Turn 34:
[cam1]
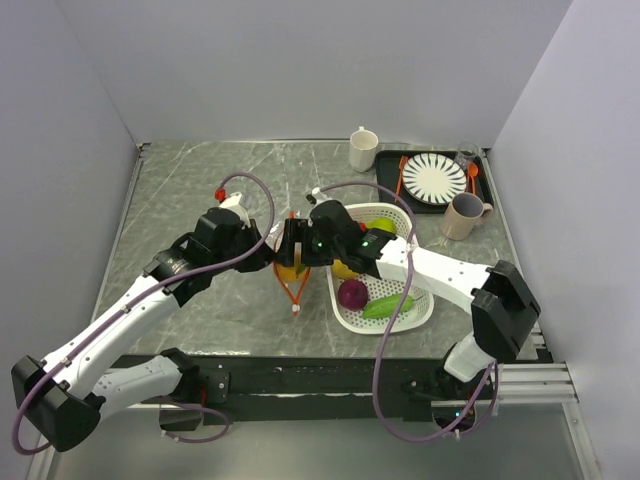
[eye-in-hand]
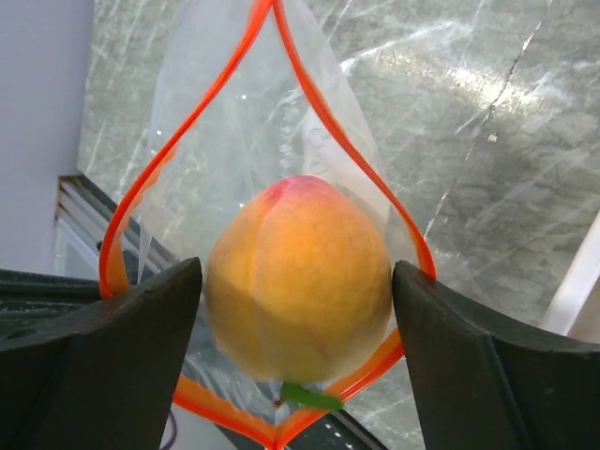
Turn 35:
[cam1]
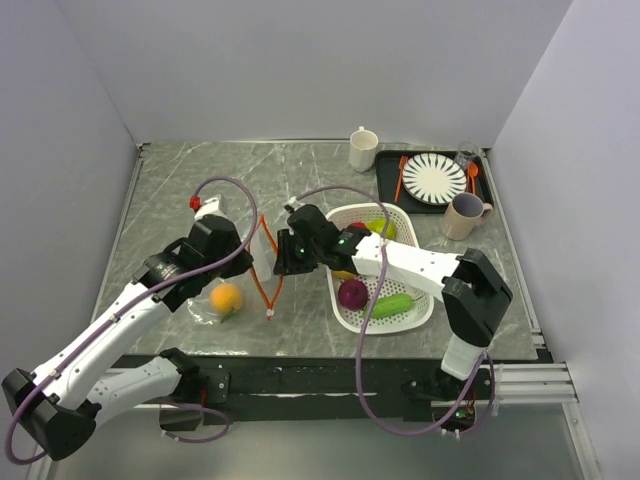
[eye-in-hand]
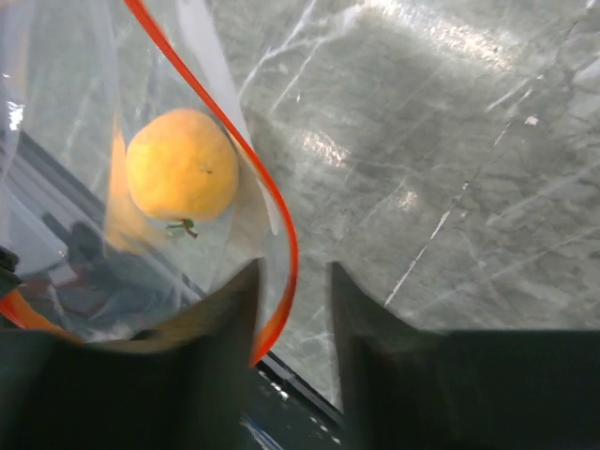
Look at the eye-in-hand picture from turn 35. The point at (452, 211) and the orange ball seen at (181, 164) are 17.3 cm apart.
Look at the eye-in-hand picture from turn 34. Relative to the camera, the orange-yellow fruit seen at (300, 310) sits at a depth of 12.4 cm.
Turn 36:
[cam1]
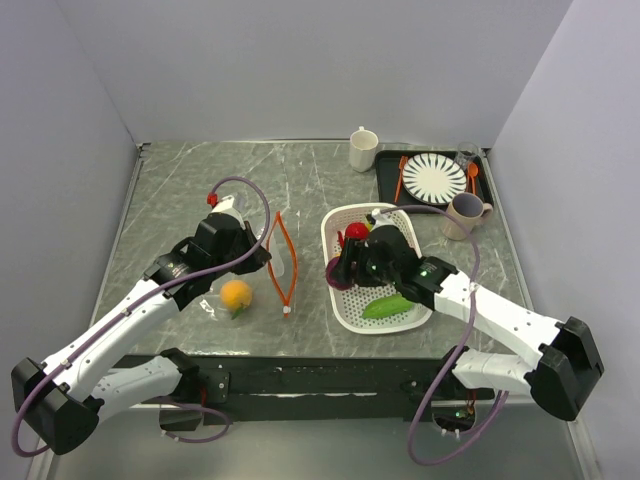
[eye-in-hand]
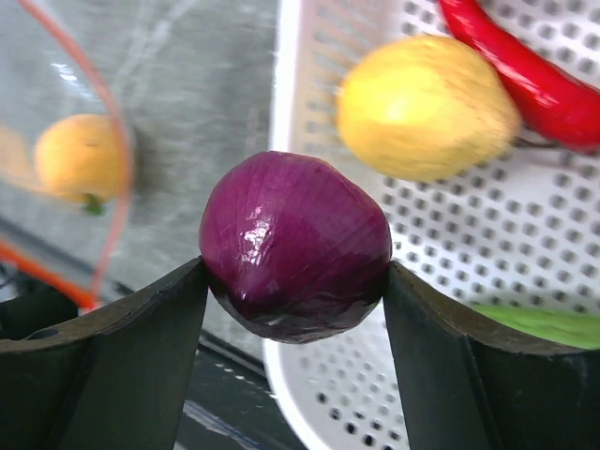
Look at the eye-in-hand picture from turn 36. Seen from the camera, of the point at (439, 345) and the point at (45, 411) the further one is the point at (439, 345).
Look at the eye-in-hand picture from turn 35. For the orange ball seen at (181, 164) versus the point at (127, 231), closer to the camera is the orange ball seen at (181, 164).
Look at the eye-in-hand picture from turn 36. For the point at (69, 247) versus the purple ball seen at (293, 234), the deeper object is the point at (69, 247).
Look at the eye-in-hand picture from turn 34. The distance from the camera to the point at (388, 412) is 30.3 cm.
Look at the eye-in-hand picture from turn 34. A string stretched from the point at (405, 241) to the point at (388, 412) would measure 14.6 cm.
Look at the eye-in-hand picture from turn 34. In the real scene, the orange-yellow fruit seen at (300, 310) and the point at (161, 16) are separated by 40.8 cm, point to point.
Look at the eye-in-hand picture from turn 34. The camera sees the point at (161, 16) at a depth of 40.0 cm.
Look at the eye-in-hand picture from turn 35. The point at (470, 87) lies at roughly 20.1 cm from the camera.
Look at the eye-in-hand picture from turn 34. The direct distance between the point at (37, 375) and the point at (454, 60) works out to 26.3 cm.
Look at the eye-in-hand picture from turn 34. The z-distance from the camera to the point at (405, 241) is 27.2 cm.
